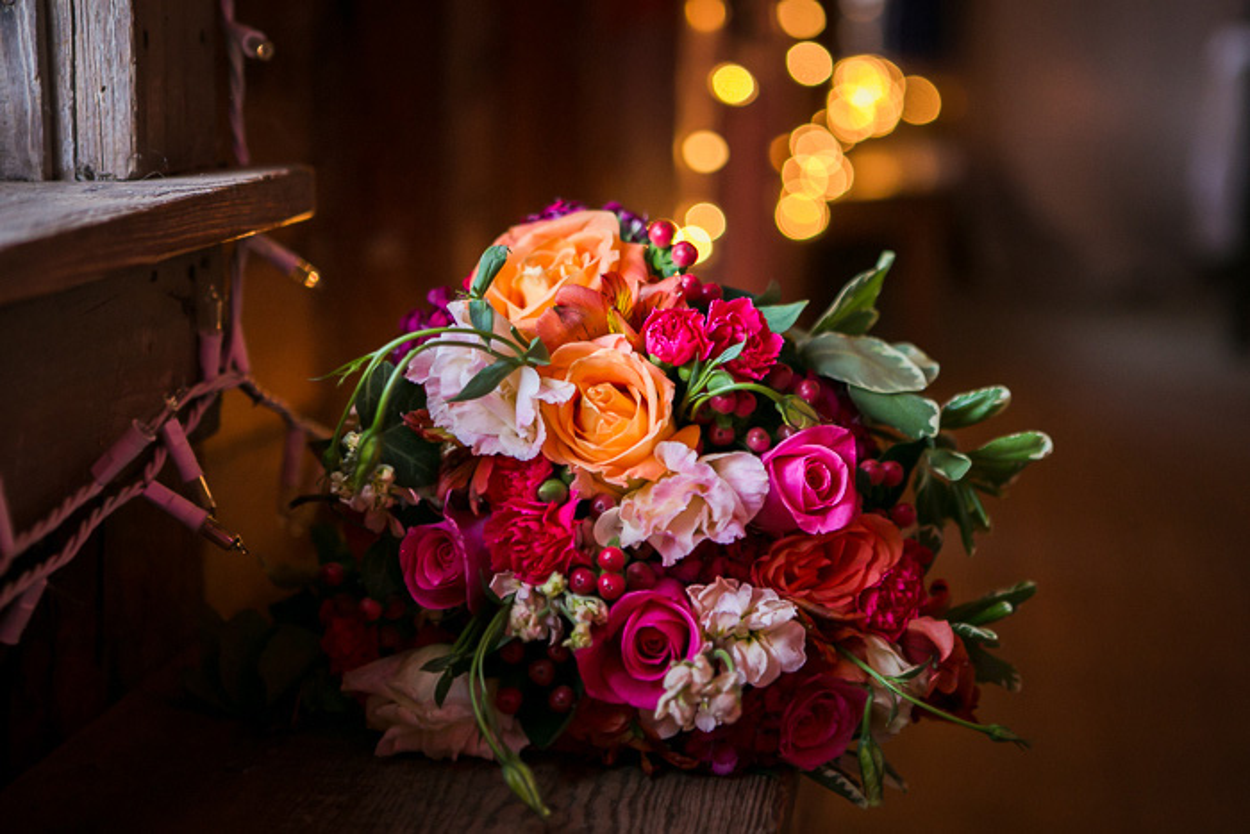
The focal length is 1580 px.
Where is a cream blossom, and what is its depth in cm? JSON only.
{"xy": [420, 709], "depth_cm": 68.1}
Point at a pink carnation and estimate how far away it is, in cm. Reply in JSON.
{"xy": [531, 538], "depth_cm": 65.4}
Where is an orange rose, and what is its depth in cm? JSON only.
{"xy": [559, 263], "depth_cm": 71.1}
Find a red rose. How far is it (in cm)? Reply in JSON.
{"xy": [833, 565], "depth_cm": 67.1}
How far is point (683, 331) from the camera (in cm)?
66.3
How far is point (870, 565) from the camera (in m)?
0.67
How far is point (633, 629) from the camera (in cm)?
64.8
